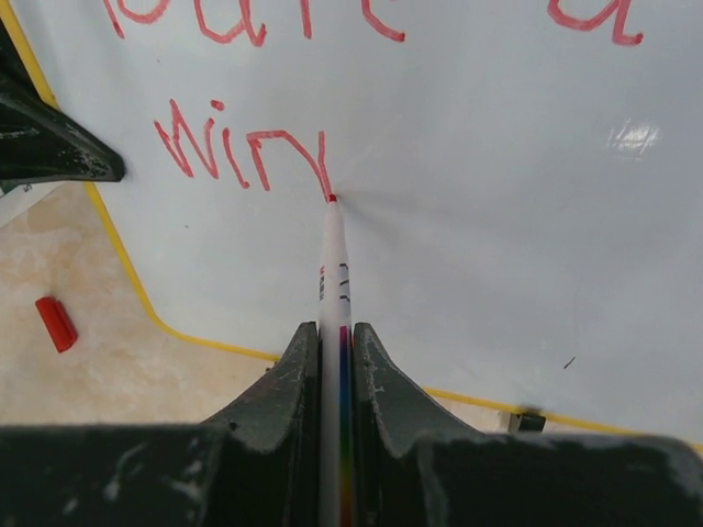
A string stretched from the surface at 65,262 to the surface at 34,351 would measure 0.071 m.
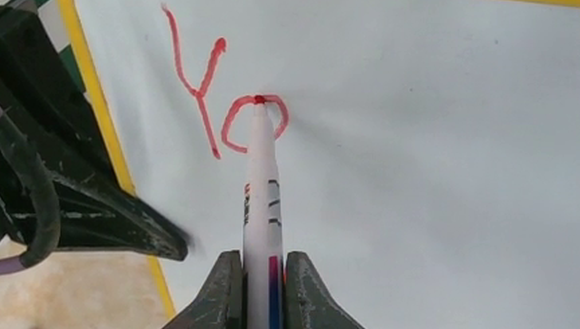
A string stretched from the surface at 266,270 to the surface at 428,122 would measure 0.084 m.
